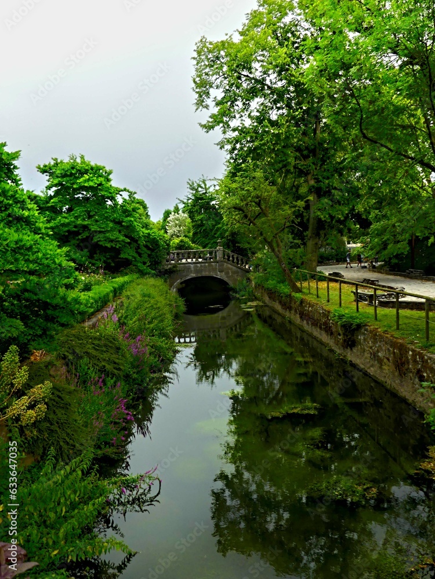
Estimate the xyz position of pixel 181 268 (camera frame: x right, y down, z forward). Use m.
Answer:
(-3.14, -1.81, 37.16)

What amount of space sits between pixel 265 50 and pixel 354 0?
463 inches

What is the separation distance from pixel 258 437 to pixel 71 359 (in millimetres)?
4509

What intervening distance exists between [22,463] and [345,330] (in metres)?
11.2

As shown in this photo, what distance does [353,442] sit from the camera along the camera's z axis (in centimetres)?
911

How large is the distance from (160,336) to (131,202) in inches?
572

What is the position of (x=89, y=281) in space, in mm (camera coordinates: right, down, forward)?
(-5721, -350, 18891)

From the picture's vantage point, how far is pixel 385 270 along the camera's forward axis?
108 feet

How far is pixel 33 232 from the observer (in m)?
7.33

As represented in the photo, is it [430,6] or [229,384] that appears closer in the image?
[430,6]

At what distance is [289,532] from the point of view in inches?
243

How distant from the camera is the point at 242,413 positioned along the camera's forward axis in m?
11.0

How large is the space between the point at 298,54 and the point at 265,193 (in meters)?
7.32

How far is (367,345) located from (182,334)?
463 inches

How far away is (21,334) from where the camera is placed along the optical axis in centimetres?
648

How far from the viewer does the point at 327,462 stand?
8.22 m

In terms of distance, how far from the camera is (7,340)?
650 cm

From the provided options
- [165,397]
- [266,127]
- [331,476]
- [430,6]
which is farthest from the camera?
[266,127]

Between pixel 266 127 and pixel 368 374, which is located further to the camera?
pixel 266 127

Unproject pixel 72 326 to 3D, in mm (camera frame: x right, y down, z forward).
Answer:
(-3307, 842, 9648)

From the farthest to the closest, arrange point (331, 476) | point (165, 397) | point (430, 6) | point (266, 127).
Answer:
point (266, 127)
point (165, 397)
point (430, 6)
point (331, 476)

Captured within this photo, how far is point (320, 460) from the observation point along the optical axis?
27.2ft

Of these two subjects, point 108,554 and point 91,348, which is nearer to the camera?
point 108,554
